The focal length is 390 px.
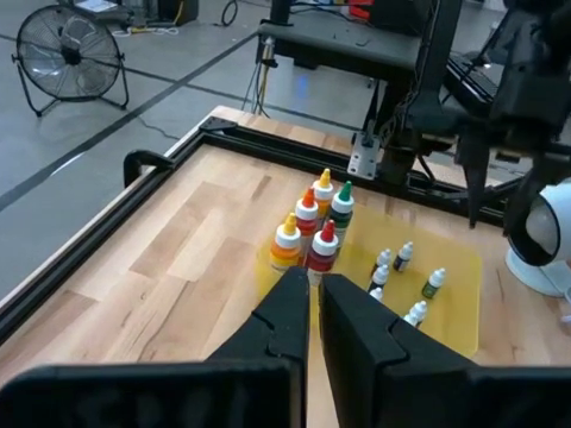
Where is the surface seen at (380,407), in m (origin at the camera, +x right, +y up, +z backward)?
(0.015, -0.031, -0.061)

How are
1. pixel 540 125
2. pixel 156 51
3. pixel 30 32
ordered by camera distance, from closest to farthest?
pixel 540 125 < pixel 30 32 < pixel 156 51

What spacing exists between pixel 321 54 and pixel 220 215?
0.567 metres

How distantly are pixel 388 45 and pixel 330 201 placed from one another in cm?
66.0

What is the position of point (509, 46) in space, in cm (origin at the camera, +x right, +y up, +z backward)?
(21.4, 16.0, -36.8)

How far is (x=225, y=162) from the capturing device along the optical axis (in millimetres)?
707

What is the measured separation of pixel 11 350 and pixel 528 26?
58.2 centimetres

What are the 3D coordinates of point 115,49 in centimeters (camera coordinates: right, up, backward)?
(-111.4, 108.2, -251.4)

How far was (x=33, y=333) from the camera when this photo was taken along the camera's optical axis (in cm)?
39.0

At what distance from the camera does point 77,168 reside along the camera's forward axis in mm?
2042

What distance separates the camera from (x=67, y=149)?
215.4 centimetres

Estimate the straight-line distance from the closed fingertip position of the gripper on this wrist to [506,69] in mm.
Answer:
350

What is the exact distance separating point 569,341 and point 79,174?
2.120 m

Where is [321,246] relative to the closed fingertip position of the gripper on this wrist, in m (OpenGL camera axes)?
(0.030, -0.016, -0.317)

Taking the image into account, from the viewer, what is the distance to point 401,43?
1020 mm

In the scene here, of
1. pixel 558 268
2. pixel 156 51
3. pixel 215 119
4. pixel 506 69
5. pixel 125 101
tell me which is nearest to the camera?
pixel 506 69

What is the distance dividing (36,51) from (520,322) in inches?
105.84

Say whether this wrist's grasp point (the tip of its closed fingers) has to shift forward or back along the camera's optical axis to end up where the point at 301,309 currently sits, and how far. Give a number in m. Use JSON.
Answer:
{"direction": "back", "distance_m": 0.032}

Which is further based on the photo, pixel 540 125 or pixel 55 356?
pixel 55 356

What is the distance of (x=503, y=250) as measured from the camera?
0.633 meters

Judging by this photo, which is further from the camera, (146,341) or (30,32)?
(30,32)

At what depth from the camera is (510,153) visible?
0.362 m

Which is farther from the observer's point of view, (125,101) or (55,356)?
(125,101)

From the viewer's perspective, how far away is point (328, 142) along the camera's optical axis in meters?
0.816

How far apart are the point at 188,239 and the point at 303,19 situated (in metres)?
0.792

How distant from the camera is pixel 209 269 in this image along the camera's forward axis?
49.8 centimetres

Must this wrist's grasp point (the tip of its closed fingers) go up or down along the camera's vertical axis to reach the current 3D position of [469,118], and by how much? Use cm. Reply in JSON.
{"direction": "up", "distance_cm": 11.1}
